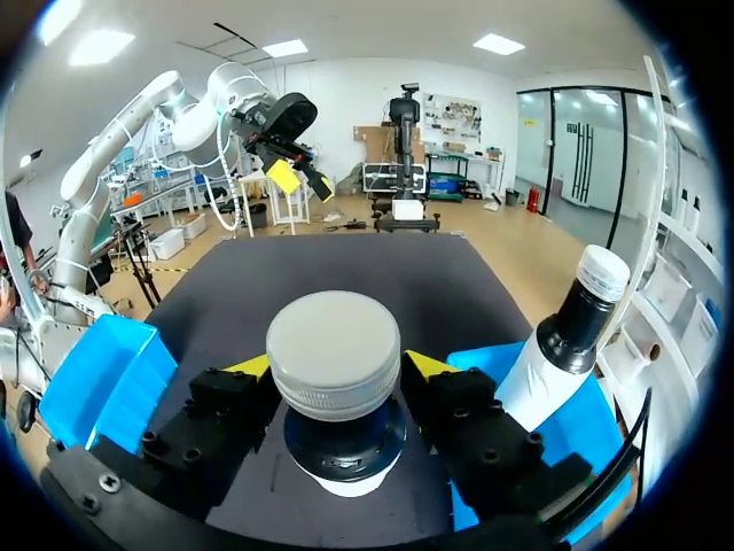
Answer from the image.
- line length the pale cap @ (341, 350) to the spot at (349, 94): 4.49 m
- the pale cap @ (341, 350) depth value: 0.07 m
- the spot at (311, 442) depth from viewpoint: 0.08 m
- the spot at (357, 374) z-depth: 0.06 m
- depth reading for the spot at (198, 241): 2.55 m
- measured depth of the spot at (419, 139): 3.31 m
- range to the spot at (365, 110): 3.54 m
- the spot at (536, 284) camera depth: 1.64 m
